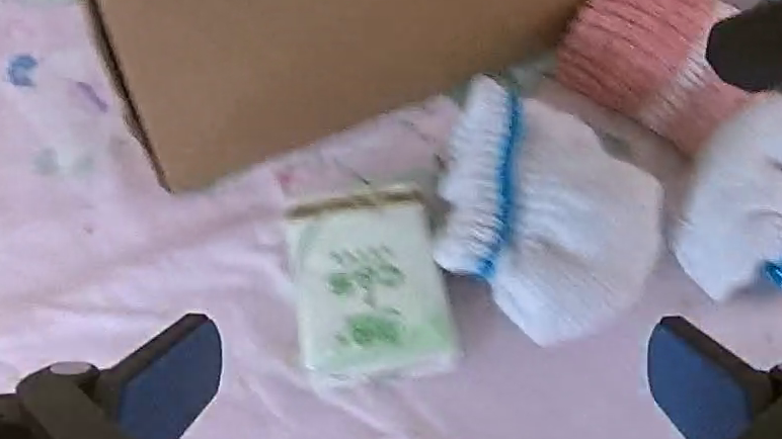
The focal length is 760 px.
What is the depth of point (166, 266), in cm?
25.2
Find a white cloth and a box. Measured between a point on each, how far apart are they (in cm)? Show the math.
White cloth: pixel (564, 254), depth ~ 21.6 cm
Box: pixel (249, 54), depth ~ 22.9 cm
Offset across the image ~ 11.3 cm
Depth offset = 22.9 - 21.6 = 1.3 cm
Distance = sqrt(offset across the image**2 + depth offset**2) = sqrt(11.3**2 + 1.3**2) = 11.4 cm
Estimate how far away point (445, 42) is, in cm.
27.4
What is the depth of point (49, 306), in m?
0.238
